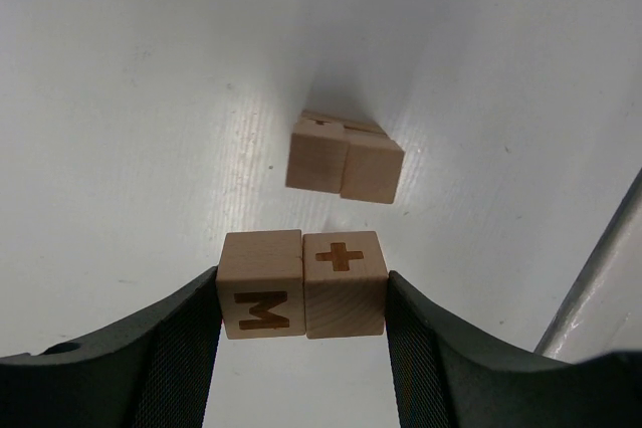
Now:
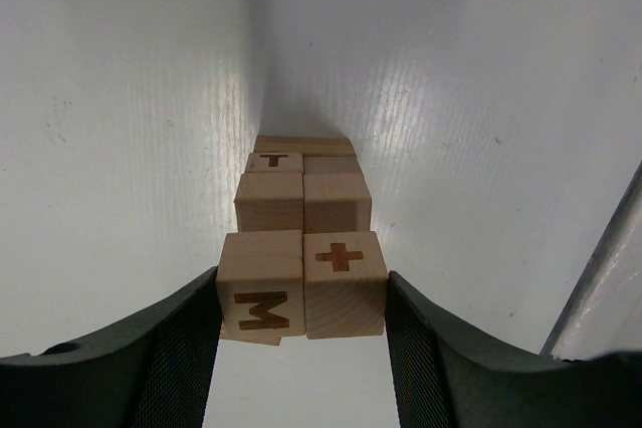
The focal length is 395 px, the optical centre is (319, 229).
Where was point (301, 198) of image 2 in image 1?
[347, 142]
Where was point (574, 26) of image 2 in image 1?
[579, 59]
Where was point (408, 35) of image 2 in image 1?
[443, 44]
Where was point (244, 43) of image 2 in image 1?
[307, 28]
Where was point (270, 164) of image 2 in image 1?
[317, 124]
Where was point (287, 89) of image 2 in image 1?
[335, 74]
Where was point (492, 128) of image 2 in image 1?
[503, 136]
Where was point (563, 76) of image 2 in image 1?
[567, 101]
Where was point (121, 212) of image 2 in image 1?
[166, 162]
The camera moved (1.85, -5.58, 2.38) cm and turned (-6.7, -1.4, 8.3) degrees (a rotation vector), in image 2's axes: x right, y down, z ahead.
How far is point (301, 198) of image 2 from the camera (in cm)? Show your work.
Same point in image 1: (347, 142)
Lens distortion: small
Corrected for the turn = (347, 142) rotated by (6.7, 1.4, -8.3) degrees = (341, 88)
Shift in y = 88 − 198 = -110 px
Pixels from centre = 88 − 229 = -141 px
Depth = (focal length × move down − pixels from centre × move ahead) ÷ shift = (395 × (-5.58) − (-141) × 2.38) ÷ (-110) = (-2204.1 − (-335.58)) ÷ (-110) = -1868.52 ÷ (-110) = 17.0 cm
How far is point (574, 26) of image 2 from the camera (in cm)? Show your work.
Same point in image 1: (579, 59)
Lens distortion: small
Corrected for the turn = (579, 59) rotated by (6.7, 1.4, -8.3) degrees = (578, -43)
Shift in y = -43 − 26 = -69 px
Pixels from centre = -43 − 229 = -272 px
Depth = (focal length × move down − pixels from centre × move ahead) ÷ shift = (395 × (-5.58) − (-272) × 2.38) ÷ (-69) = (-2204.1 − (-647.36)) ÷ (-69) = -1556.74 ÷ (-69) = 22.6 cm
